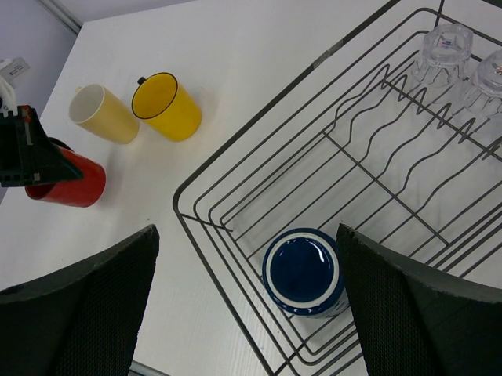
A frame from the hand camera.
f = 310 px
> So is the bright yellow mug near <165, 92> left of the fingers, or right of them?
left
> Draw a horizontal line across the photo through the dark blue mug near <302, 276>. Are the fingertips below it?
No
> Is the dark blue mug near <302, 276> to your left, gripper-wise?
No
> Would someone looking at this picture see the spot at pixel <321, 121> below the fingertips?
No
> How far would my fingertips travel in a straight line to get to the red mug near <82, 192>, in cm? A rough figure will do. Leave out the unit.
43
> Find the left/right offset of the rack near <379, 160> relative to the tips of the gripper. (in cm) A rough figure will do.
right by 17
